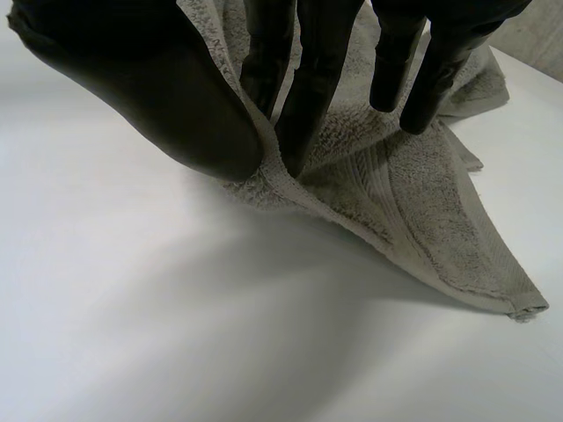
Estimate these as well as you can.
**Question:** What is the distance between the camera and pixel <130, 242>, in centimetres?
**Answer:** About 23.0 cm.

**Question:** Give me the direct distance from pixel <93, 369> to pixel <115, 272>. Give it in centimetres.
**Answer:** About 5.6 cm.

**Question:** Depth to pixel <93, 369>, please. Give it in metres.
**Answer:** About 0.184 m.

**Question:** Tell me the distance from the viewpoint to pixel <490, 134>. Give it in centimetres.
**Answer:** About 37.9 cm.

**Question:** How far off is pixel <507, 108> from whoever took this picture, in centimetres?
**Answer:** About 43.4 cm.

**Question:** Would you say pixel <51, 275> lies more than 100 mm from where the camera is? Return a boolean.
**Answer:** True

